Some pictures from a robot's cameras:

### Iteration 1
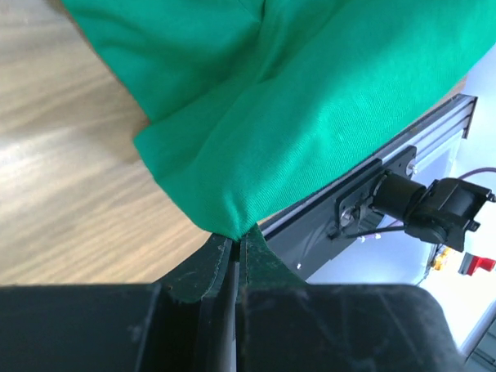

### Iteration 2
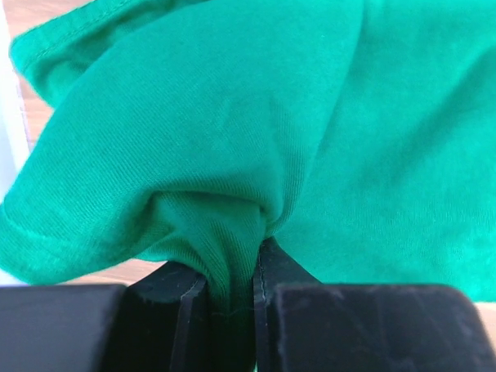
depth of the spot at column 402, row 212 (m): 0.165
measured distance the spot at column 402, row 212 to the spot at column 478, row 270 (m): 0.055
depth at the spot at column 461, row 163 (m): 0.159
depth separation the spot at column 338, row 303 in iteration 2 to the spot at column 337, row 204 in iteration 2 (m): 0.127
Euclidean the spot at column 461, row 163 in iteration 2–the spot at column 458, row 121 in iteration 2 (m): 0.022
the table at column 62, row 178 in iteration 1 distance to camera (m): 0.211
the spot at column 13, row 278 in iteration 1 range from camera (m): 0.217
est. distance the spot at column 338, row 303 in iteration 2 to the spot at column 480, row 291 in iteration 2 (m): 0.190
